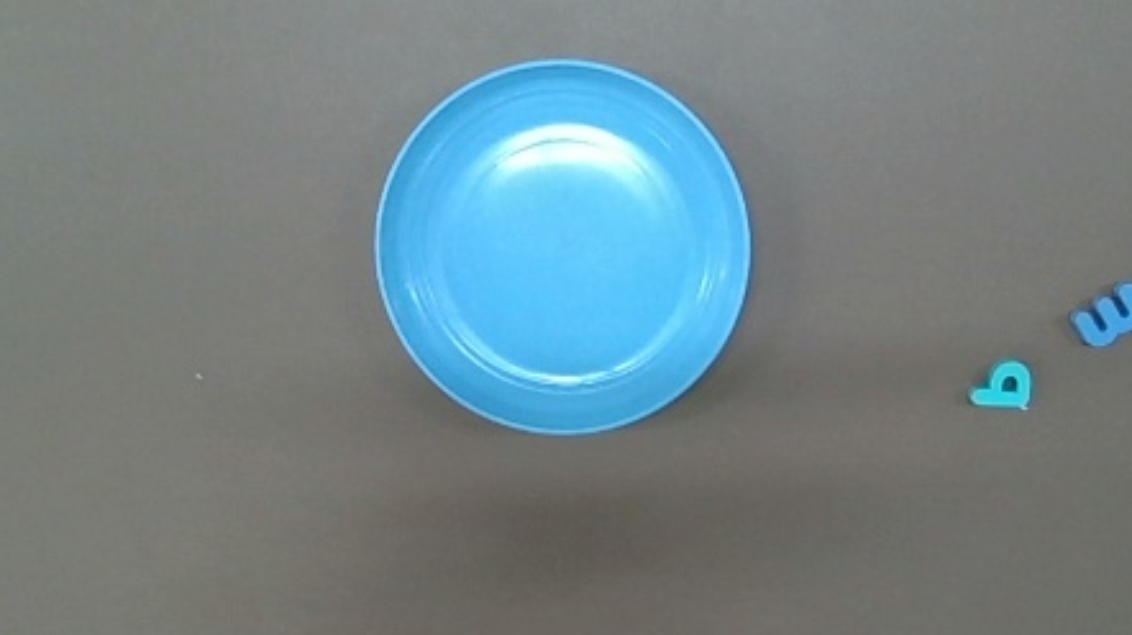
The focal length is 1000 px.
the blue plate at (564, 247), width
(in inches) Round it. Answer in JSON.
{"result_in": 8}
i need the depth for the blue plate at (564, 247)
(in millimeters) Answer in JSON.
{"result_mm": 540}
